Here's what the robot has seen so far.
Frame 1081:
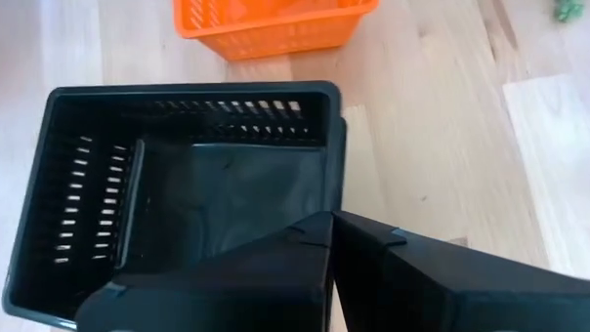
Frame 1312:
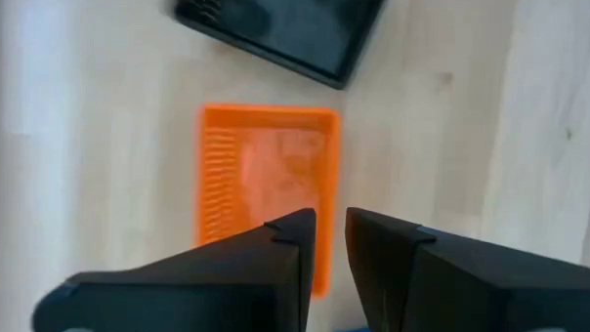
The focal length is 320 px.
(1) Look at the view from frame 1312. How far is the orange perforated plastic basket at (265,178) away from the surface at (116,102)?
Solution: approx. 7 inches
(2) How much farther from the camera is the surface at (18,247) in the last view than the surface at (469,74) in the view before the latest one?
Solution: 6 inches
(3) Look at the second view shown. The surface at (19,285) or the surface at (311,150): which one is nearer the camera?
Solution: the surface at (311,150)
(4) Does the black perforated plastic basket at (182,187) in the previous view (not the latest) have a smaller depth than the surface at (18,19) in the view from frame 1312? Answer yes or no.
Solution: yes
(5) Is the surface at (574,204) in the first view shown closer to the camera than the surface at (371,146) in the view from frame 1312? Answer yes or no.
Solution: yes
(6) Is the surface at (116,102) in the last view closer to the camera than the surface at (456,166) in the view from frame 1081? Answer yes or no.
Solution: no
